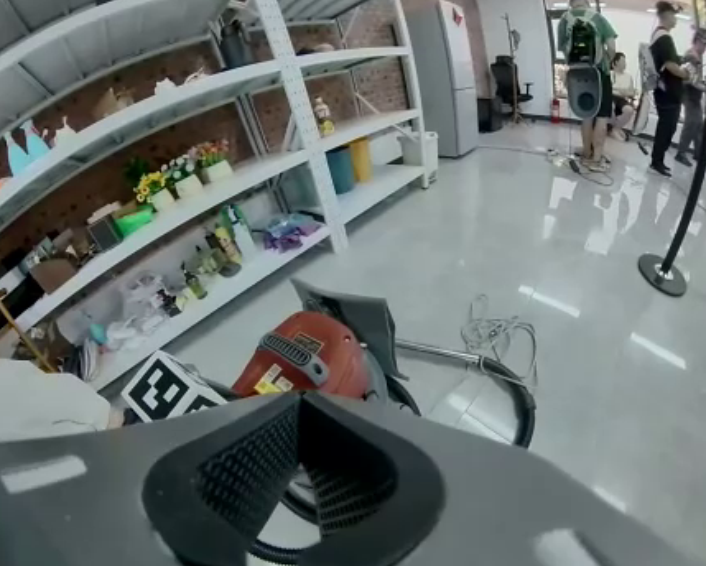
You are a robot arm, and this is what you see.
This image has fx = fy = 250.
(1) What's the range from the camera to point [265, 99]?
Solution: 1.35 m
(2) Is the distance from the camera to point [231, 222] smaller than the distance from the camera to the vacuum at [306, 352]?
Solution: No
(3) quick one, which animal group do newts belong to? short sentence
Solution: Newts are amphibians.
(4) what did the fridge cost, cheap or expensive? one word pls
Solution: Unknown
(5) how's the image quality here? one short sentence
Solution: It's bright but somewhat soft, with lights reflecting off the floor.
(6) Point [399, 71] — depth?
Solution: 2.09 m
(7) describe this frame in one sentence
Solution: A wide-angle view of a room with a shiny floor, white metal shelves holding flowers, bottles and other items on the left, a red machine with a hose in front, and several people in the background.
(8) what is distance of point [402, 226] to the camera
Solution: 1.52 m
